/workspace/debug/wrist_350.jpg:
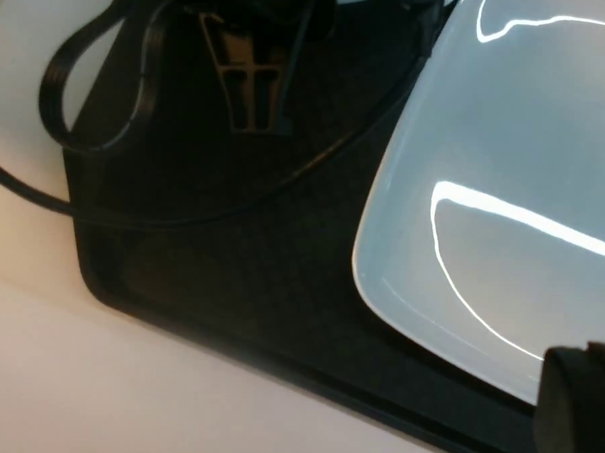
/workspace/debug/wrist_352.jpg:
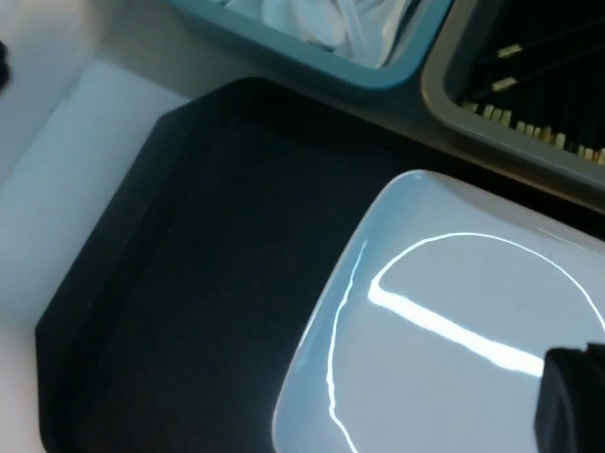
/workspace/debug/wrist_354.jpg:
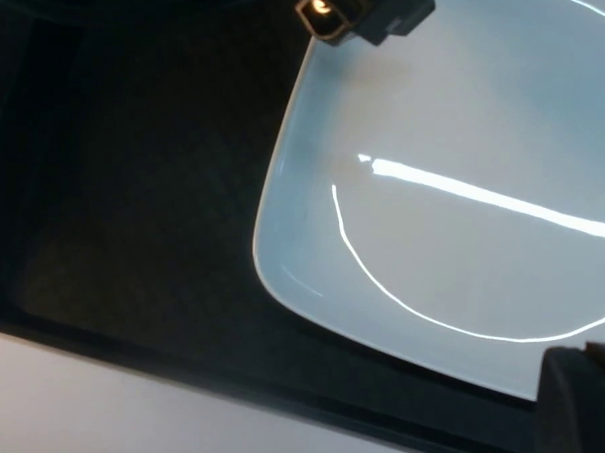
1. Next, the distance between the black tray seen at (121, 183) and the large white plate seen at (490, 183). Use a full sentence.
From the black tray seen at (121, 183) to the large white plate seen at (490, 183) it is 0.201 metres.
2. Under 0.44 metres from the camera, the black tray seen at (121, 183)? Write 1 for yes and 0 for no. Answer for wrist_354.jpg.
1
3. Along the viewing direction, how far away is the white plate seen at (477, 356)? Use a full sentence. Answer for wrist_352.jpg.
The white plate seen at (477, 356) is at a depth of 0.414 metres.
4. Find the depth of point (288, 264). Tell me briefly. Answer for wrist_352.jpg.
From the lens, point (288, 264) is about 0.442 metres away.
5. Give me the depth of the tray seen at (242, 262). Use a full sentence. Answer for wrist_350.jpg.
From where the picture was taken, the tray seen at (242, 262) is about 0.348 metres away.
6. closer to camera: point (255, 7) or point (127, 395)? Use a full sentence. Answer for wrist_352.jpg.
For point (255, 7) versus point (127, 395), closer to the camera is point (127, 395).
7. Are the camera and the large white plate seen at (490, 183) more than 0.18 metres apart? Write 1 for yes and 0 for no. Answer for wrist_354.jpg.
1
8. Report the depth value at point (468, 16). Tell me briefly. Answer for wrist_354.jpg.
The image puts point (468, 16) at a depth of 0.337 metres.
